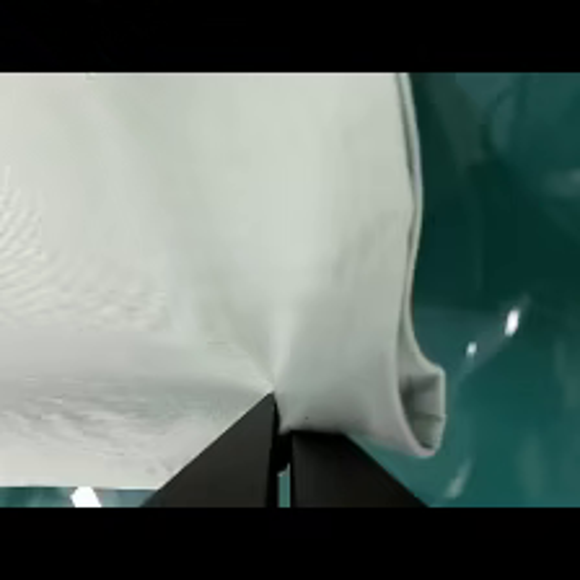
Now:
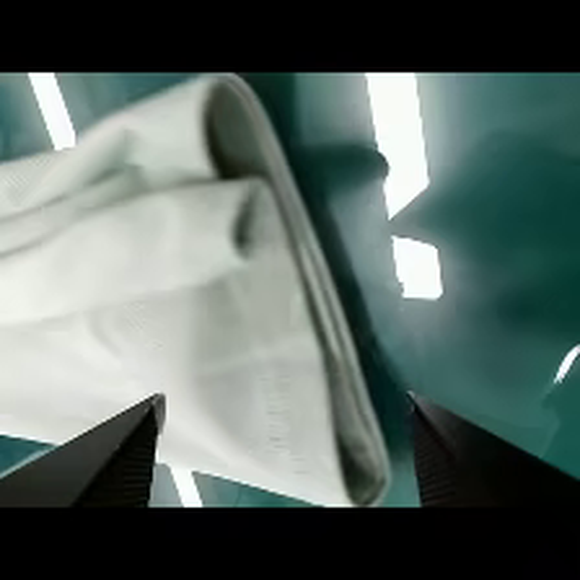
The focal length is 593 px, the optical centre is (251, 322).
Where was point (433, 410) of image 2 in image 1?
on the gripper
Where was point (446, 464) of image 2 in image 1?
on the gripper
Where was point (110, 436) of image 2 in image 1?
on the gripper
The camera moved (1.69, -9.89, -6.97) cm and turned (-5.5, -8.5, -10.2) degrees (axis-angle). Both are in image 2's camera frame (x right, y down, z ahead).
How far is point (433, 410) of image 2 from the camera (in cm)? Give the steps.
Same point in image 1: it moves with the camera, so can't triangulate
Depth by eye ≈ 15.8 cm
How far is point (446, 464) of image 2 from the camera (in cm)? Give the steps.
Same point in image 1: it moves with the camera, so can't triangulate
Depth by eye ≈ 14.1 cm
